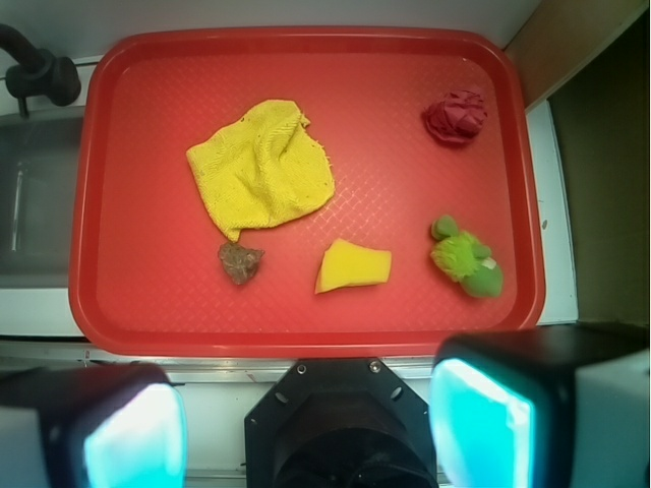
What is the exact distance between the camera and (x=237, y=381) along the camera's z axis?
0.941ft

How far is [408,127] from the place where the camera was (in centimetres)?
30.8

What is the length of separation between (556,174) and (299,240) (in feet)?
0.83

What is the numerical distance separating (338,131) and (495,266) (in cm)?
17.9

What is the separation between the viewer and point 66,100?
0.31m

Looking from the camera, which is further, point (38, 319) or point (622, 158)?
point (38, 319)

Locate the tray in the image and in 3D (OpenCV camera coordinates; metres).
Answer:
(465, 257), at (0.123, 0.007, 0.262)

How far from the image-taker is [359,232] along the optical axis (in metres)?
0.30

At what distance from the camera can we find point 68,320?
0.29 m

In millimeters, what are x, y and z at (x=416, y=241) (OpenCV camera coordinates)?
(96, -7, 299)

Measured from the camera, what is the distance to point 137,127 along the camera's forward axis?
308 millimetres

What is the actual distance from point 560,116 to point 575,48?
3.57 inches

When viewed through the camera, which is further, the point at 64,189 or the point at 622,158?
the point at 64,189

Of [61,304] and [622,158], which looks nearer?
[622,158]

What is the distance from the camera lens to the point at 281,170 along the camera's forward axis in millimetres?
291

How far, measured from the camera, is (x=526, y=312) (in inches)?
11.12

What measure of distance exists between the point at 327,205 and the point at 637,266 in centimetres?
25.6

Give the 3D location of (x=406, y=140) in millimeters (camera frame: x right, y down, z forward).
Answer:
(90, -100, 307)
